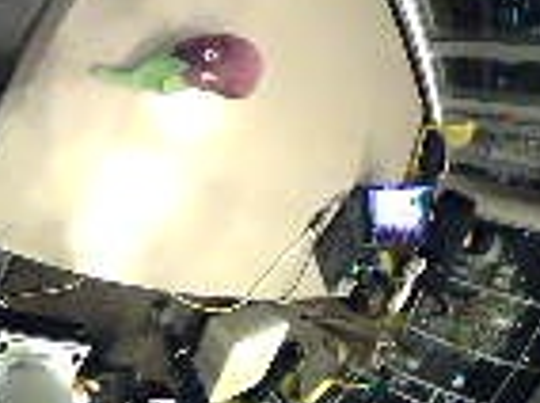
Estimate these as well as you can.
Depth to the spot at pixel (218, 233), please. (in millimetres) ~548 millimetres
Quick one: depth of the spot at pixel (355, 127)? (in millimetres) ~814 millimetres
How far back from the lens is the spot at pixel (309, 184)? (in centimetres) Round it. ~72 centimetres
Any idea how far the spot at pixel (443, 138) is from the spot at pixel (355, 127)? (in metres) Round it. ~2.10 metres
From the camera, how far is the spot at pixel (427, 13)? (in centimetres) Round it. ~218 centimetres
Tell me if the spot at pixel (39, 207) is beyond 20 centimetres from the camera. yes
